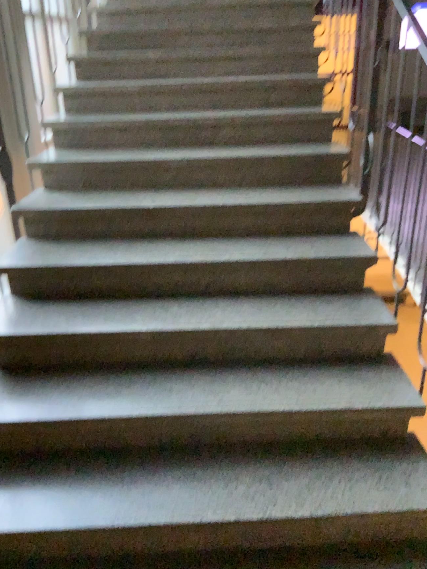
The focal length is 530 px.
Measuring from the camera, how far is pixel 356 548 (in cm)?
164

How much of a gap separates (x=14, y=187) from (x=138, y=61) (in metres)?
1.15

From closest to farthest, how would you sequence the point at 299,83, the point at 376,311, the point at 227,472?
the point at 227,472 < the point at 376,311 < the point at 299,83

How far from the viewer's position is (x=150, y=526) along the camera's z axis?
62.4 inches

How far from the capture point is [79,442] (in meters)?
1.82

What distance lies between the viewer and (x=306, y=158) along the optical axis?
266 cm

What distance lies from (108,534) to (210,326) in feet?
2.58

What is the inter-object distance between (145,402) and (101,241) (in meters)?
0.91

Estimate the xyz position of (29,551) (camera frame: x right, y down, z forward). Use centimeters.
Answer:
(-56, 81, 160)

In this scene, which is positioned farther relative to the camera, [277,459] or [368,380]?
[368,380]

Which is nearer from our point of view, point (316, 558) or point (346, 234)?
point (316, 558)

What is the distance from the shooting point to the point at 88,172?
2.70 metres

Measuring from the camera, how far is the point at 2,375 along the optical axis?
6.64 feet

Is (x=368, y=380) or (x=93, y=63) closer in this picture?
(x=368, y=380)

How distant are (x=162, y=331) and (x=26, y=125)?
202 cm

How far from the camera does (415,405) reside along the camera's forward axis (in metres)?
1.83

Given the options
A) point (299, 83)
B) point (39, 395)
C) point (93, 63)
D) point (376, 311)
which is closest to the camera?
point (39, 395)

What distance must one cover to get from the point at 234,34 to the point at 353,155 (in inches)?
55.3

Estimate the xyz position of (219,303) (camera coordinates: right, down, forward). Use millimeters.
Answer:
(26, 80, 2174)

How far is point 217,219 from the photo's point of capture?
2498 millimetres

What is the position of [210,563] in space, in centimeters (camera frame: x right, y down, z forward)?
(-1, 84, 158)

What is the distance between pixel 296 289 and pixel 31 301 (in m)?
1.13

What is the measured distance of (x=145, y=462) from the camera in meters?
1.77
